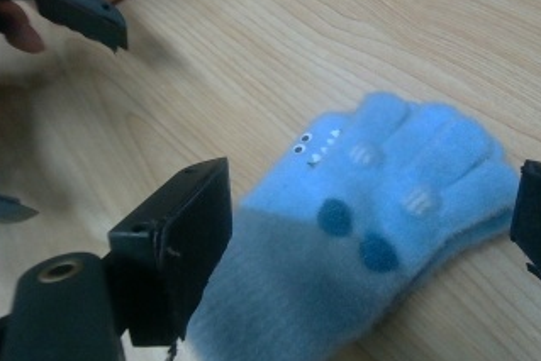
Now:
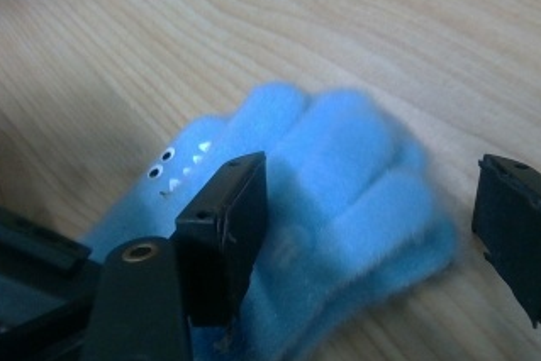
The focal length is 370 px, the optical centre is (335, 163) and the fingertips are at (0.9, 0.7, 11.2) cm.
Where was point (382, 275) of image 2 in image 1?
[477, 231]
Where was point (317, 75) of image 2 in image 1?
[405, 87]
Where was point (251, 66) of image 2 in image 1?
[351, 78]
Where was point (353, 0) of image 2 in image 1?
[428, 34]
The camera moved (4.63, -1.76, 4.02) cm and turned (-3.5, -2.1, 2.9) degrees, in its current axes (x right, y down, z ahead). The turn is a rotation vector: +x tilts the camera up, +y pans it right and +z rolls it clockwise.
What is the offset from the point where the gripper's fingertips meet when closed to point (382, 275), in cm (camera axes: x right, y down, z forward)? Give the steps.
Same point in image 1: (477, 231)
Lens distortion: small
Without the rotation = (477, 231) rotated by (3.5, 2.1, -2.9) degrees = (494, 201)
Disparity in x = 494 - 382 = 112 px
Pixels from centre = 494 - 335 = 159 px
Depth = (focal length · move right - pixels from centre · move ahead) / disparity = (370 · 4.63 - 159 · 4.02) / 112 = (1713.1 - 639.18) / 112 = 1073.92 / 112 = 9.6 cm
Right of the camera = (x - centre x) · depth / focal length = (382 - 335) · 9.6 / 370 = 1.2 cm
Down from the camera = (y - centre y) · depth / focal length = (275 - 163) · 9.6 / 370 = 2.9 cm
Offset = (right, down, depth) - fingertips = (1.2, 2.9, 9.6) - (0.9, 0.7, 11.2) = (0.3, 2.2, -1.6) cm
Between the fingers? maybe
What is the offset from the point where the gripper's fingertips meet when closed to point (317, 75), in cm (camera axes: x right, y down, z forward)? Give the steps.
Same point in image 1: (405, 87)
Lens distortion: small
Without the rotation = (405, 87) rotated by (3.5, 2.1, -2.9) degrees = (416, 59)
Disparity in x = 416 - 317 = 99 px
Pixels from centre = 416 - 335 = 81 px
Depth = (focal length · move right - pixels from centre · move ahead) / disparity = (370 · 4.63 - 81 · 4.02) / 99 = (1713.1 - 325.62) / 99 = 1387.48 / 99 = 14.0 cm
Right of the camera = (x - centre x) · depth / focal length = (317 - 335) · 14.0 / 370 = -0.7 cm
Down from the camera = (y - centre y) · depth / focal length = (75 - 163) · 14.0 / 370 = -3.3 cm
Offset = (right, down, depth) - fingertips = (-0.7, -3.3, 14.0) - (0.9, 0.7, 11.2) = (-1.6, -4.0, 2.8) cm
Between the fingers? no
